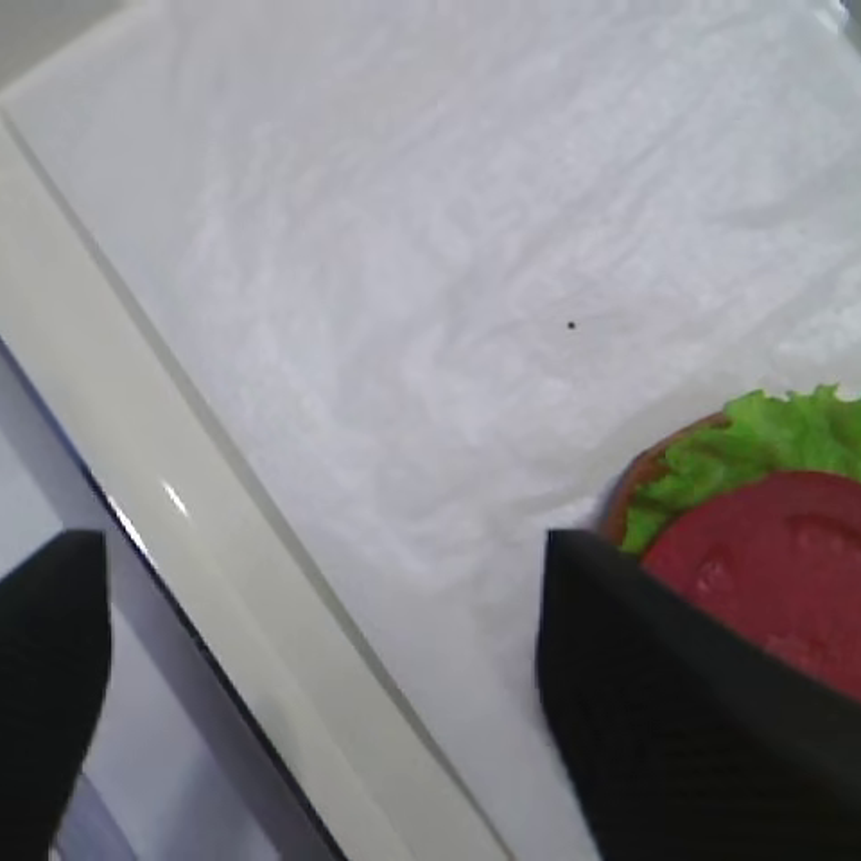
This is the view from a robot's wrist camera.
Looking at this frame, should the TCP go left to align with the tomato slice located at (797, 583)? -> nope
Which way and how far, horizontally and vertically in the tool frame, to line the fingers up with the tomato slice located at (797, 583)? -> 110 mm to the right, 47 mm down
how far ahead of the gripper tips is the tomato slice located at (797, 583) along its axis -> around 72 mm
